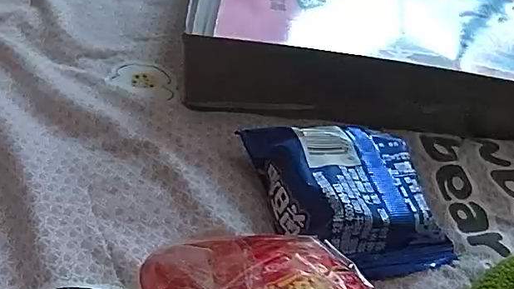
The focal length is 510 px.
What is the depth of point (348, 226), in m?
0.17
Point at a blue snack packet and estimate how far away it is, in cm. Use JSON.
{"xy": [343, 196], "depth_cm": 17.2}
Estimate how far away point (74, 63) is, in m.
0.24
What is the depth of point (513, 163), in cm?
22.5
